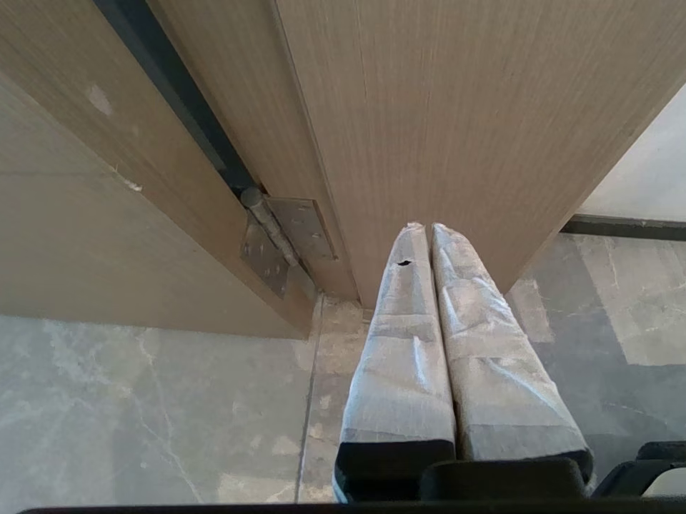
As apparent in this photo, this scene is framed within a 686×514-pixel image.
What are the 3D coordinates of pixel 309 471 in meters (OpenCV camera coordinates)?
(-0.043, 0.284, 0.616)

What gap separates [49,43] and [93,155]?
0.048m

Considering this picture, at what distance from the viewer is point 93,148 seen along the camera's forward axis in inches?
8.34

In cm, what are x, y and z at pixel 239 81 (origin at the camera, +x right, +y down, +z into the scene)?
(-5.5, -9.5, 25.9)

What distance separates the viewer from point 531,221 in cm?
34.9

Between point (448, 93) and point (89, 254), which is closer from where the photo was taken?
point (448, 93)

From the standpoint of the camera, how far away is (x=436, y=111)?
0.787 ft

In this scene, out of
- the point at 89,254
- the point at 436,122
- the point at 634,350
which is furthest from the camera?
the point at 634,350

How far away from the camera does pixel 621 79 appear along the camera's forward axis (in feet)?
0.651

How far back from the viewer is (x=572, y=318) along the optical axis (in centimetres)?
65.8

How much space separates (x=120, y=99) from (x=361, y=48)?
4.45 inches

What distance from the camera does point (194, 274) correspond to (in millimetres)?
386

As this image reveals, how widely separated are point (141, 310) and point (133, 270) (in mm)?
194

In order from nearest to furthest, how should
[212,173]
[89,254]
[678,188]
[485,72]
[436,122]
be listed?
[485,72] → [436,122] → [212,173] → [89,254] → [678,188]

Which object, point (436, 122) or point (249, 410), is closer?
point (436, 122)

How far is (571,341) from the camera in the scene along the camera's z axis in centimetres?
64.8

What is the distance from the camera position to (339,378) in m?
0.657

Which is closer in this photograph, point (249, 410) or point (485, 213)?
point (485, 213)

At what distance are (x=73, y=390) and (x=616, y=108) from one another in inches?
29.04

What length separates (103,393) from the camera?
674 mm

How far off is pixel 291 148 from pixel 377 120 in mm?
82

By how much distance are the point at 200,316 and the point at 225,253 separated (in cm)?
22.8

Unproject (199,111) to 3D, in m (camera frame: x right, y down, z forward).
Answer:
(-0.085, -0.088, 0.291)
